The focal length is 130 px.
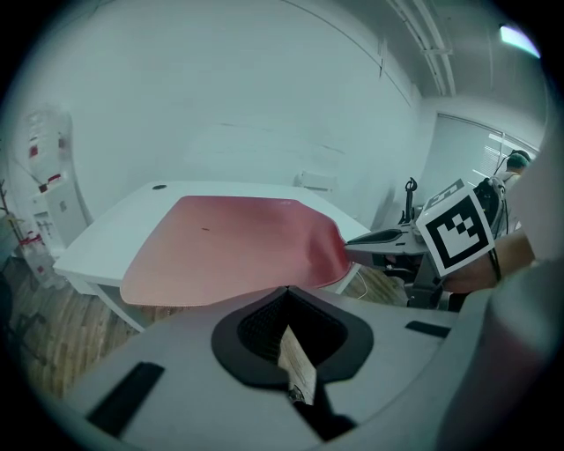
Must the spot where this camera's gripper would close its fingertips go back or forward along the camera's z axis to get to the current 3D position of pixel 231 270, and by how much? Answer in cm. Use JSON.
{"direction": "forward", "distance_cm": 9.1}

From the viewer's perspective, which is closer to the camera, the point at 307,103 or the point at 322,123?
the point at 307,103

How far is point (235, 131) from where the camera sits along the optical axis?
0.66m

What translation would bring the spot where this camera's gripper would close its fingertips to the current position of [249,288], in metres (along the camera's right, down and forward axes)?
(-0.057, 0.040, 0.068)

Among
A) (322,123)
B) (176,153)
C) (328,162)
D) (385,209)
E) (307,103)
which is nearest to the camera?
(176,153)

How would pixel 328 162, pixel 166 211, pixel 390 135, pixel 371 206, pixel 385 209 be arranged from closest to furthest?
pixel 166 211, pixel 328 162, pixel 390 135, pixel 371 206, pixel 385 209

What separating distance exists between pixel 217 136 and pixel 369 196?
170.2 cm

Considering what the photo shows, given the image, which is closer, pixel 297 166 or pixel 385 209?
pixel 297 166

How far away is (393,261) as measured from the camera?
0.446ft

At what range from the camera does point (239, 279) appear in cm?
19.0

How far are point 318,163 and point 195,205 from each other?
926 mm

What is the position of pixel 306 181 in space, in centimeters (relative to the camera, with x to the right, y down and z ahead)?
(16.9, -31.6, 96.7)

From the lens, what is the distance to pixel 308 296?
8.8 cm

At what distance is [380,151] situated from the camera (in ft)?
3.94

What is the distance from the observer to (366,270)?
1.34 m

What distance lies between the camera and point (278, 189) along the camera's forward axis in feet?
2.25

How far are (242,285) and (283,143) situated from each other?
885 millimetres

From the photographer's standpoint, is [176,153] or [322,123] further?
[322,123]

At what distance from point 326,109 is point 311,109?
136 millimetres

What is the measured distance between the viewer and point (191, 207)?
352 millimetres

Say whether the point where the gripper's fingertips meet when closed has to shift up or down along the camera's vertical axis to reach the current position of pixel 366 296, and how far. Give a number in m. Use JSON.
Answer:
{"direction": "down", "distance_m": 0.620}

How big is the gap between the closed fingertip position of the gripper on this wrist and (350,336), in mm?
68

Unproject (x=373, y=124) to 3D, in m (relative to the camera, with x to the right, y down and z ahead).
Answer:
(0.881, -0.979, 0.983)

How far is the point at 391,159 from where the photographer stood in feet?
4.45

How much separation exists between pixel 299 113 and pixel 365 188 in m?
1.11

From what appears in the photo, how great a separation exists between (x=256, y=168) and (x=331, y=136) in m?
0.65

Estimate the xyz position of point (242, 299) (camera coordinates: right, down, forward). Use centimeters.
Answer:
(-2.8, 5.3, 8.3)
